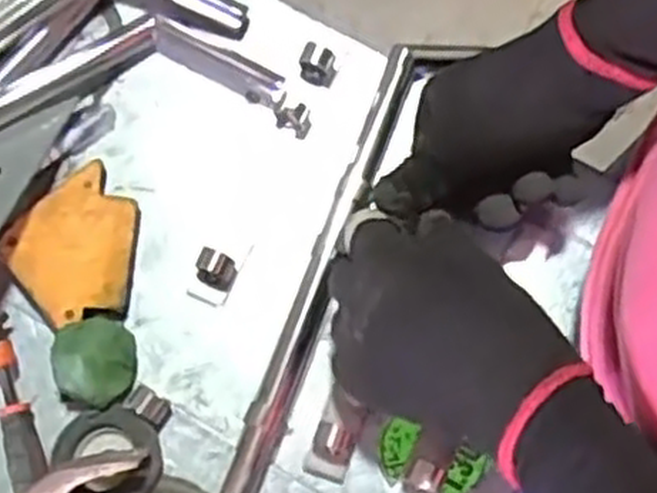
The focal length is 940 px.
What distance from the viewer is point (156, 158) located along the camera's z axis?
60.8cm

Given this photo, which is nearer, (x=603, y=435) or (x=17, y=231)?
(x=603, y=435)

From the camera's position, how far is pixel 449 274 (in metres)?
0.496

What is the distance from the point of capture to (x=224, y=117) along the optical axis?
0.620 meters

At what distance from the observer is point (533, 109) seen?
19.89 inches

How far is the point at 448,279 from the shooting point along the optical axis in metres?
0.493

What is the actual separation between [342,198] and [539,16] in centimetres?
123.2

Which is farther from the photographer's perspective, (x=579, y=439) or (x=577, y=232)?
(x=577, y=232)

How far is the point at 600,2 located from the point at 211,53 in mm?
259

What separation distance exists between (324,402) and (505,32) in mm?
1258

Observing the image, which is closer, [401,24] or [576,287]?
[576,287]

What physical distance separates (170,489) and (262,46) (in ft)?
0.948

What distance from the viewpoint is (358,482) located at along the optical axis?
558 mm

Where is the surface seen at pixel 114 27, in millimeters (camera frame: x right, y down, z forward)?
(-143, -146, 633)

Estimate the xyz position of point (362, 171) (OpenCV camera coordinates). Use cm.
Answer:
(2.1, -4.6, 58.7)

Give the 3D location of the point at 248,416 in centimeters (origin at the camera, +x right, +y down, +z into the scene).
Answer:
(-4.7, 10.1, 55.0)

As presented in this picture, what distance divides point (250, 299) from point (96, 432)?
0.127 metres

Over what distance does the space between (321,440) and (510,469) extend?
13.5 cm

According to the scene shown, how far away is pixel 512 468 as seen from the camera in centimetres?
44.6

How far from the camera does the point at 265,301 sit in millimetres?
606

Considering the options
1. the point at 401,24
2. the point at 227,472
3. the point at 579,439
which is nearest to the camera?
the point at 579,439

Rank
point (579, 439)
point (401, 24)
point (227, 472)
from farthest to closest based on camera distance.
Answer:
point (401, 24)
point (227, 472)
point (579, 439)

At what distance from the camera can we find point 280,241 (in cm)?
61.6
